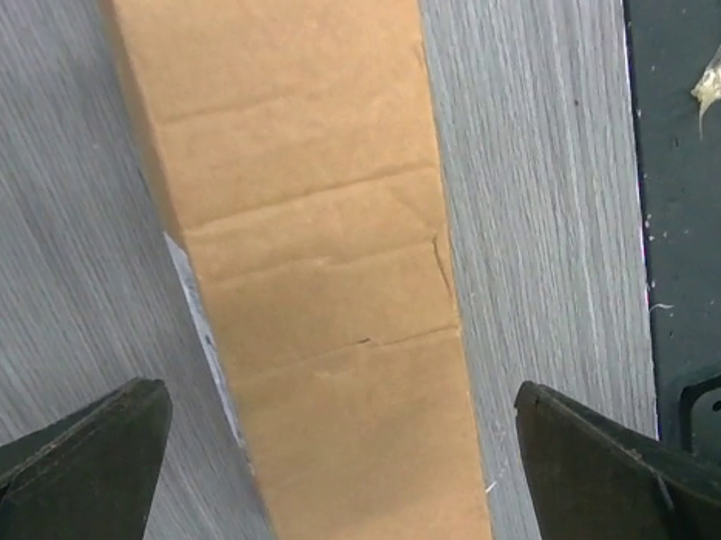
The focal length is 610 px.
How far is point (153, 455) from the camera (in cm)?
13.9
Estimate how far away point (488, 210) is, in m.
0.248
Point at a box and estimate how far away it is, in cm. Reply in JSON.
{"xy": [272, 64], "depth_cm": 14.1}
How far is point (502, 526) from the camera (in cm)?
30.8
